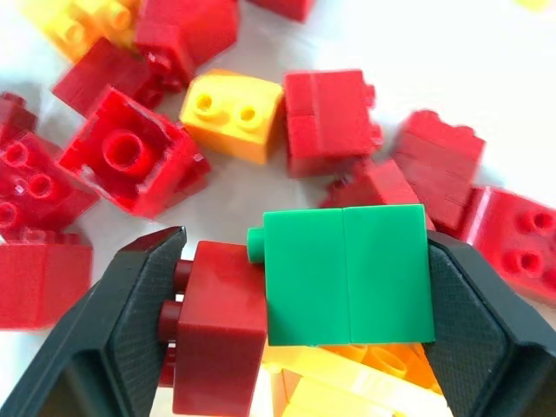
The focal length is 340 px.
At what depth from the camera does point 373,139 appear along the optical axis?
0.382 ft

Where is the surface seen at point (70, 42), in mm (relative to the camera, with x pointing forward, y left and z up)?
(131, 78, 64)

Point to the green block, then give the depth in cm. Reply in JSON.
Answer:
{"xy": [351, 274], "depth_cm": 8.6}

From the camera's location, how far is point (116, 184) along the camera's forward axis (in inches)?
4.58

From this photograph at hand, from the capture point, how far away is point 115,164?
4.40 inches

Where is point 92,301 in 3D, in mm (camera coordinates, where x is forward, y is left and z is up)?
(66, 35, -18)

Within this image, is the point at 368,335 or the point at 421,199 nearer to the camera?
the point at 368,335

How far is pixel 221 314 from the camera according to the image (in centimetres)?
7.8

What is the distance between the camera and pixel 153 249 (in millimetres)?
82

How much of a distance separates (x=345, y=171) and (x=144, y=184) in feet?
0.243

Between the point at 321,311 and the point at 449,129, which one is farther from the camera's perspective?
the point at 449,129

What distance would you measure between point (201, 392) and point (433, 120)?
0.115 meters

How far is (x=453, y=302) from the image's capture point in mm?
72

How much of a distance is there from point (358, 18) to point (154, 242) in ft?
0.437

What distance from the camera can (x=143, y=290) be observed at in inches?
2.78

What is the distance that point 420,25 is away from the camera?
0.150 meters

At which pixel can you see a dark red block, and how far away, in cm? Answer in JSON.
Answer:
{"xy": [221, 325], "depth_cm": 7.5}

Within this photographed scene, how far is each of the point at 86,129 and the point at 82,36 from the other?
4.7 cm
